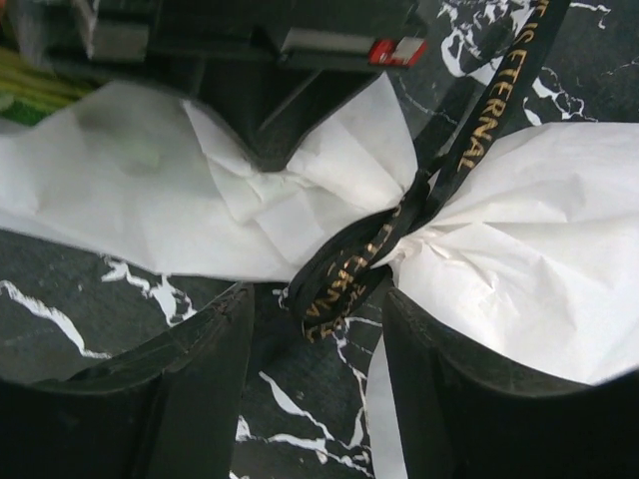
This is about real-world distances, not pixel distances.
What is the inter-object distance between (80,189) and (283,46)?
0.100 meters

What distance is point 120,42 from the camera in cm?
7.8

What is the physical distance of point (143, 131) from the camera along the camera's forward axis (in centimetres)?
17.7

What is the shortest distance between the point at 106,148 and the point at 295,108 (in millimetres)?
76

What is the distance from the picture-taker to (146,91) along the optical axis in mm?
173

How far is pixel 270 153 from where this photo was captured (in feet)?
0.584

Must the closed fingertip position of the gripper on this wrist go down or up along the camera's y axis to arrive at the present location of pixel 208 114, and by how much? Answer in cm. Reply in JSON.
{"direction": "up", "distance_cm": 5.9}

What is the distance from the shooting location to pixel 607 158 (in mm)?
154

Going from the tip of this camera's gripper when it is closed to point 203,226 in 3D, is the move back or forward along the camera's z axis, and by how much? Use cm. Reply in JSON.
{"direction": "forward", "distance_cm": 3.8}

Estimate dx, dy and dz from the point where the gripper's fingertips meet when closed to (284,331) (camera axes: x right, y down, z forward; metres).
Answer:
(-0.017, 0.027, 0.068)

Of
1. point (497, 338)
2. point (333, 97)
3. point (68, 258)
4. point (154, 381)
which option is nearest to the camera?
point (154, 381)

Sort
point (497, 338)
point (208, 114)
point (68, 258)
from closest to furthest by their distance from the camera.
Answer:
point (208, 114) < point (497, 338) < point (68, 258)

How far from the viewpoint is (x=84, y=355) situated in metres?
0.209

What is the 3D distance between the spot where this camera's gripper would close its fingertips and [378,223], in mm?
45

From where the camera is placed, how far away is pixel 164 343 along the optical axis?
0.303 feet

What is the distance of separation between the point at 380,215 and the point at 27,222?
0.419 ft

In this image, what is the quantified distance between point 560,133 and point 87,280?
0.218 meters

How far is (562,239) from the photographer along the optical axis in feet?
0.549

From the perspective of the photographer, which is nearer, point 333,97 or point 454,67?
point 333,97

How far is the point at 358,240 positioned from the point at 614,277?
0.101 meters

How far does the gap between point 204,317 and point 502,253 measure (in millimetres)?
124

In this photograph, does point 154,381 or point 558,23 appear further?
point 558,23

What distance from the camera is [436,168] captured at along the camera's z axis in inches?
7.57

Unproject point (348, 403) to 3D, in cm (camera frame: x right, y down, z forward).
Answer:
(1.5, 8.5, 22.3)

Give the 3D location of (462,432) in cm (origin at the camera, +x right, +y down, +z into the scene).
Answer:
(2.1, 2.9, 6.3)

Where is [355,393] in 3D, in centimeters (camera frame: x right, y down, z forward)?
(1.9, 8.0, 22.3)

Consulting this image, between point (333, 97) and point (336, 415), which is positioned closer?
point (333, 97)
